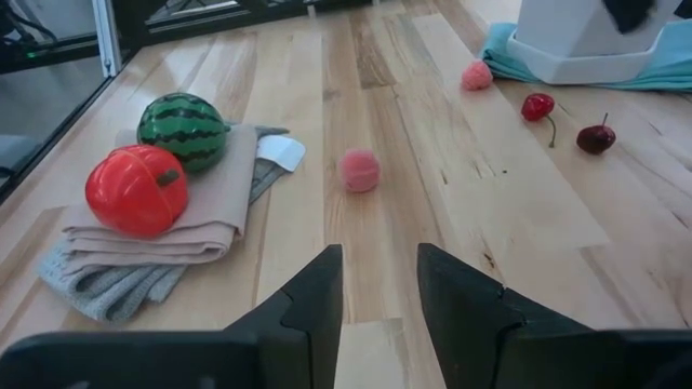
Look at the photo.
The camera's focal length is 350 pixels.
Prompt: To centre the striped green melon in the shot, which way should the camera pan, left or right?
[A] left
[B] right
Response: [A] left

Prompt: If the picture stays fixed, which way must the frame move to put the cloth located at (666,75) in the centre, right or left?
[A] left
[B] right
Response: [B] right

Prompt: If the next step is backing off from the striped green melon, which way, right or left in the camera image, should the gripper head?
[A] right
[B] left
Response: [A] right

